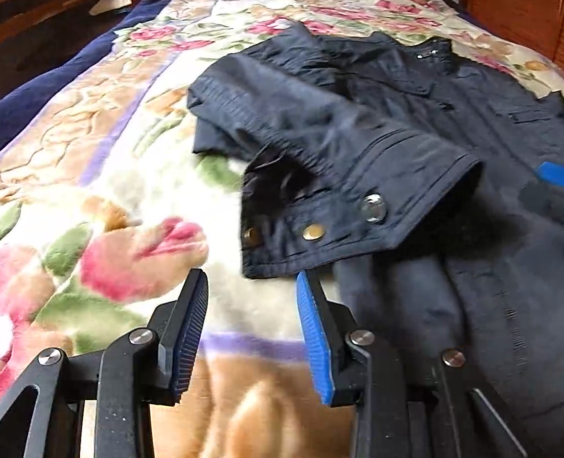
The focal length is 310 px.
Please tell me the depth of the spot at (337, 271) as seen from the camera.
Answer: 16.7 centimeters.
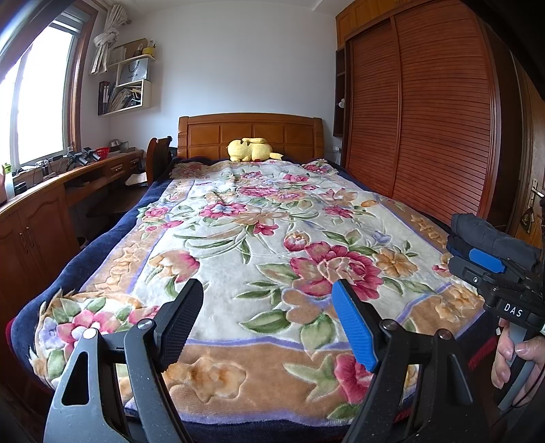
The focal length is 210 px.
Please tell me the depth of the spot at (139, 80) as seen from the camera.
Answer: 130.8 centimeters.
